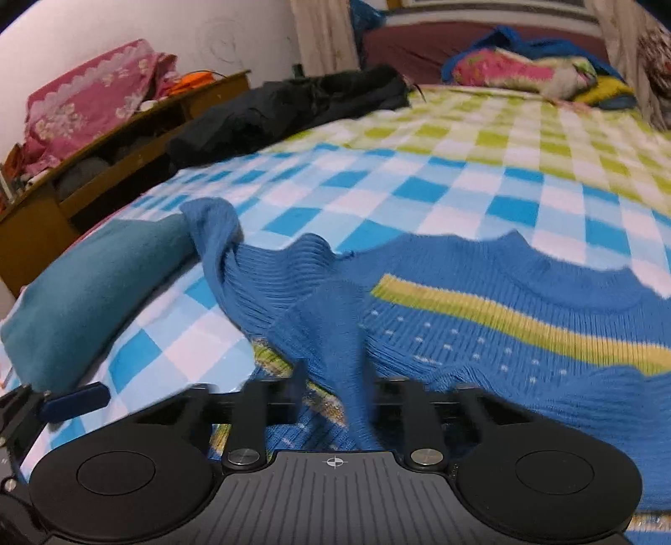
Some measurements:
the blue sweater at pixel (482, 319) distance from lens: 0.191 m
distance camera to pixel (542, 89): 0.924 m
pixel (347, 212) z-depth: 0.333 m
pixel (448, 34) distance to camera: 1.297 m
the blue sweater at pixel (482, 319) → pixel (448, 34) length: 1.967 m
